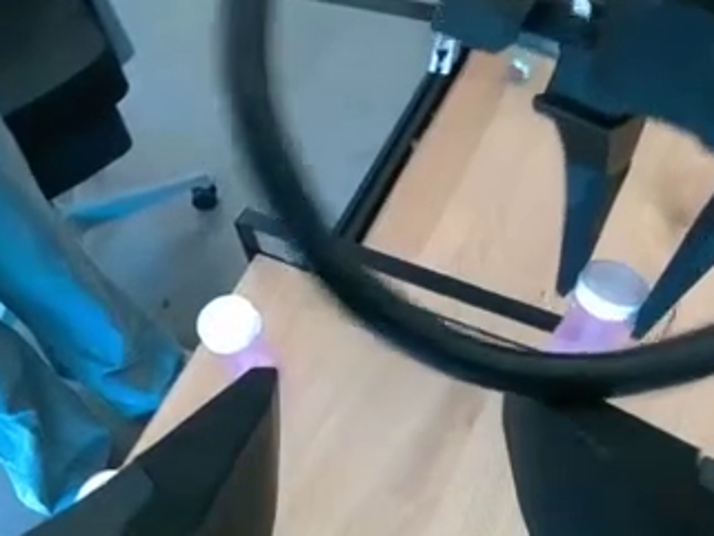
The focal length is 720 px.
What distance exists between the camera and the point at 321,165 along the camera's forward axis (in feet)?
5.613

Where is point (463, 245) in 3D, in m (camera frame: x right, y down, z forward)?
(0.084, -0.018, 0.571)

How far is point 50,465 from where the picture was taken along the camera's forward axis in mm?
1162

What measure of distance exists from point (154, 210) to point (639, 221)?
137.1 centimetres

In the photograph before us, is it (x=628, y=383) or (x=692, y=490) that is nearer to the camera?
(x=692, y=490)

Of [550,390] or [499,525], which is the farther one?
[499,525]

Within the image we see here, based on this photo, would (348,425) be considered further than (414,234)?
No

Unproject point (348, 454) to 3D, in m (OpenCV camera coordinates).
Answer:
(-0.005, 0.089, 0.340)

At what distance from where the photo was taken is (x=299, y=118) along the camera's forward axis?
1820 millimetres

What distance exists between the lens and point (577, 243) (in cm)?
26.3

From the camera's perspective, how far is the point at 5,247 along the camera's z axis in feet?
3.010

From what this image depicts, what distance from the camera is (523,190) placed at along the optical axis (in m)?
0.592

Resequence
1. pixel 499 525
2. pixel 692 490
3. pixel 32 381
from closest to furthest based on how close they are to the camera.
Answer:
pixel 692 490, pixel 499 525, pixel 32 381

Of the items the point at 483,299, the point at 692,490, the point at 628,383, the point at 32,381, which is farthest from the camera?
the point at 32,381

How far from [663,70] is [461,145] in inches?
18.25

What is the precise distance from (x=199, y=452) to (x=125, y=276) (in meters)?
1.634

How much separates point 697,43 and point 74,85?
41.65 inches

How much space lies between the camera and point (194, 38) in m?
2.075

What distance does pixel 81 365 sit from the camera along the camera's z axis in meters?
1.178

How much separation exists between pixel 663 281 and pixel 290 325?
196 millimetres

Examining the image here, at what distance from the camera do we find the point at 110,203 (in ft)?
5.281

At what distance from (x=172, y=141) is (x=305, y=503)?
164.9 centimetres

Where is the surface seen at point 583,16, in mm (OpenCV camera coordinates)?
(73, -81, 231)
